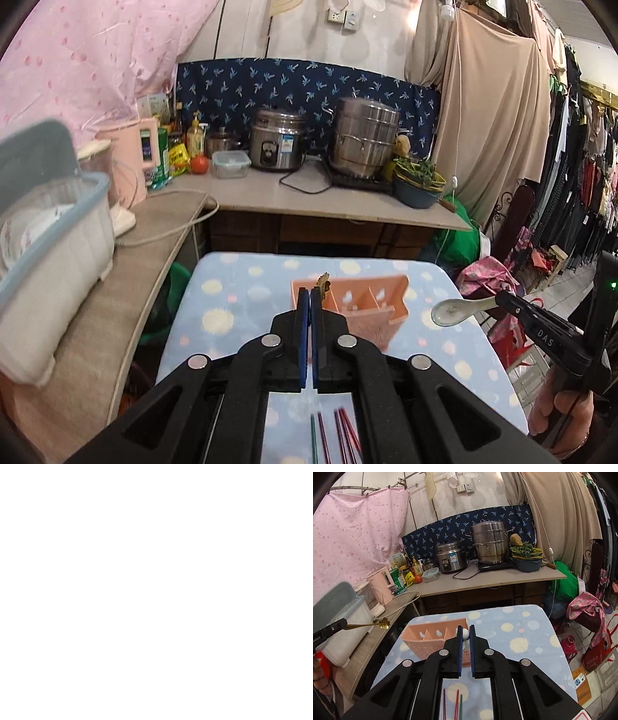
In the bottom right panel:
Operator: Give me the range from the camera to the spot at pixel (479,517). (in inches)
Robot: 36.8 inches
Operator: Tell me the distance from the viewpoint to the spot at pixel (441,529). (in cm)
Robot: 103.4 centimeters
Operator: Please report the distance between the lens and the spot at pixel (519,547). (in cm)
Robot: 74.2 centimeters
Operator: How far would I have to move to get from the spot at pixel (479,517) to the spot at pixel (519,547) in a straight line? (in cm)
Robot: 53.1 centimeters
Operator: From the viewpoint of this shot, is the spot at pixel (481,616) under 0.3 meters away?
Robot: No
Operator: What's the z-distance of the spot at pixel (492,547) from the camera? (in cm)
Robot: 76.2 centimeters
